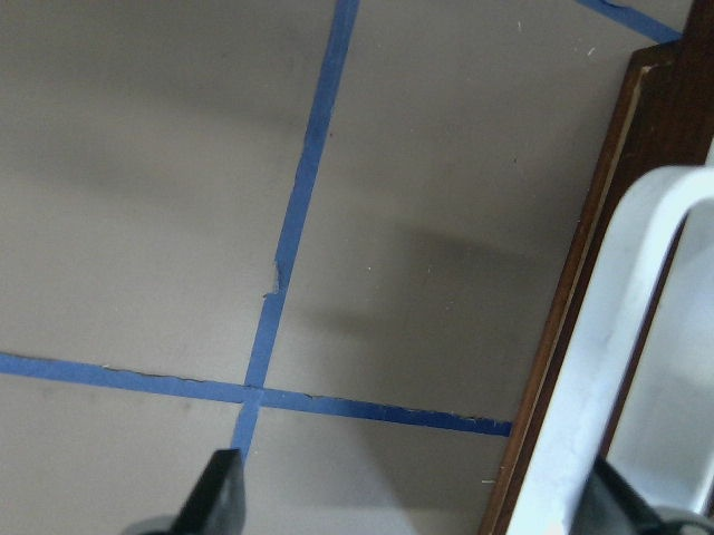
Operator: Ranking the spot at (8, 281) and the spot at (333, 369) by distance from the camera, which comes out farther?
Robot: spot at (333, 369)
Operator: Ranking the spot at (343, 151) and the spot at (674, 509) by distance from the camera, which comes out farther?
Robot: spot at (343, 151)
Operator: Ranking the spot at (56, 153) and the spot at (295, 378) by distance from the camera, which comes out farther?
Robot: spot at (295, 378)
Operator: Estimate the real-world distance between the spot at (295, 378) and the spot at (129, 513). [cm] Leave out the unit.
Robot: 10.6
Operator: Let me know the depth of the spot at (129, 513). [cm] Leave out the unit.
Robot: 25.8
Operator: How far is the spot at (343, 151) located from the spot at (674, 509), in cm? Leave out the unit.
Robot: 19.4
